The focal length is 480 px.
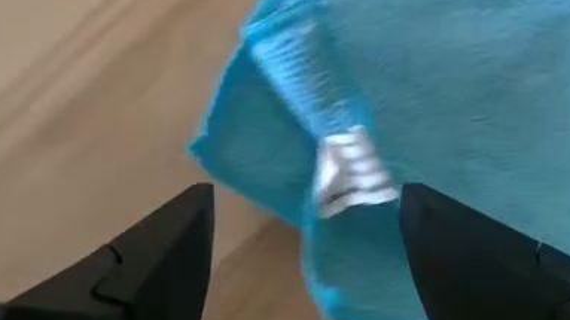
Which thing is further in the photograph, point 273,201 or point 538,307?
point 273,201

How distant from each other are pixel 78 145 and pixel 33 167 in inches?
0.61

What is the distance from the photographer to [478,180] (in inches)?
6.25

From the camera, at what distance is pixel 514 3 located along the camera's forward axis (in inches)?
5.97

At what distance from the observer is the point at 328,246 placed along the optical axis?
15.0cm

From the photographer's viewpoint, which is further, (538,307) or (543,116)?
(543,116)

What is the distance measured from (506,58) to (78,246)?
5.84 inches

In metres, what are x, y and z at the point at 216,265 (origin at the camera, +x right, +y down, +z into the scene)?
(-0.022, 0.033, 0.156)

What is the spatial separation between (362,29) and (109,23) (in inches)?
3.11

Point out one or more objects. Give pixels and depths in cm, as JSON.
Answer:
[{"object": "white tag", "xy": [350, 173], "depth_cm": 12.9}]

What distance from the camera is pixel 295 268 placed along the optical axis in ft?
0.520

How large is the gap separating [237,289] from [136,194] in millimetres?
44

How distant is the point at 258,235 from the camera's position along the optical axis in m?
0.156

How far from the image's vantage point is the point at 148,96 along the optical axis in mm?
149

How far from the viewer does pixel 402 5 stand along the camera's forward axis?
149mm

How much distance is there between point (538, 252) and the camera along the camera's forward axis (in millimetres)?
74

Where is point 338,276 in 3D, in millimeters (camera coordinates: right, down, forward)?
(16, 35, 151)
